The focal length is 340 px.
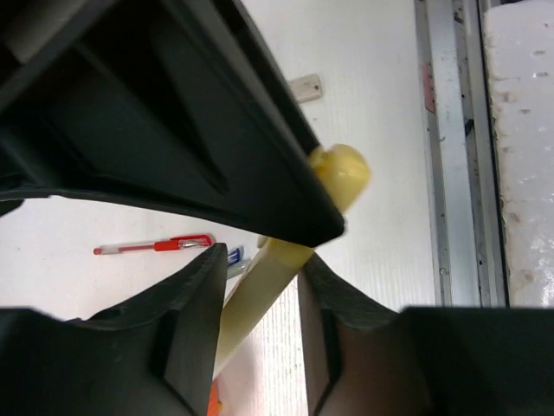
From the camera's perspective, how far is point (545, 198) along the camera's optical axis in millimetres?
253

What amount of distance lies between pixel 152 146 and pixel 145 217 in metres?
0.296

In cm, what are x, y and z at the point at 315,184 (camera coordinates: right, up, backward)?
(1.1, 0.8, -9.2)

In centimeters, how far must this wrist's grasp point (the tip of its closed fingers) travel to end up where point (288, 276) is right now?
3.4

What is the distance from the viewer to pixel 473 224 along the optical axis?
27.7 centimetres

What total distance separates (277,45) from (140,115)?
0.283m

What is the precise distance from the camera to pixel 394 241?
0.938 ft

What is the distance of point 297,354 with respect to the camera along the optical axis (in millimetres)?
306

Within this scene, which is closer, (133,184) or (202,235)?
(133,184)

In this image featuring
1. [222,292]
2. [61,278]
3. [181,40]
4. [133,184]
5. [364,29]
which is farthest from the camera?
[61,278]

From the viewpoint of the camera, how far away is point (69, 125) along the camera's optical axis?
0.285ft

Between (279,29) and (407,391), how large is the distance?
1.154 ft

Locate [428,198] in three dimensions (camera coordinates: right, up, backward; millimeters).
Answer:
(129, 12, -281)

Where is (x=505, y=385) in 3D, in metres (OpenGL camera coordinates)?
(0.020, -0.015, -0.029)

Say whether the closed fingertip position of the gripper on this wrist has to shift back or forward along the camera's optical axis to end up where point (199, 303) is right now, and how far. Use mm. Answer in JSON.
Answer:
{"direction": "back", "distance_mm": 54}

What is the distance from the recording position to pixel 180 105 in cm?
8.1

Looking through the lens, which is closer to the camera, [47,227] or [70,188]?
[70,188]

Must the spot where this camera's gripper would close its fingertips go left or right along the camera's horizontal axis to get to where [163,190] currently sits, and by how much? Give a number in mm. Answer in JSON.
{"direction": "left", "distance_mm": 26}

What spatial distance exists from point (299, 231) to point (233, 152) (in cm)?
3.0

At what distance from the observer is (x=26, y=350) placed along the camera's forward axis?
0.115 feet

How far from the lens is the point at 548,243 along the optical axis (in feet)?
0.823

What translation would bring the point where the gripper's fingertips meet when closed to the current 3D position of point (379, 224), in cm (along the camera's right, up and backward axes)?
(9.6, 0.8, -14.1)

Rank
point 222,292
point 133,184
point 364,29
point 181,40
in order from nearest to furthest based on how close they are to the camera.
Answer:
point 181,40 → point 133,184 → point 222,292 → point 364,29

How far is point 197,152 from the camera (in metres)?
0.088

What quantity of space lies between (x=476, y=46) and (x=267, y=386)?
1.166 ft

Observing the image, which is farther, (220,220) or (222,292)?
(222,292)
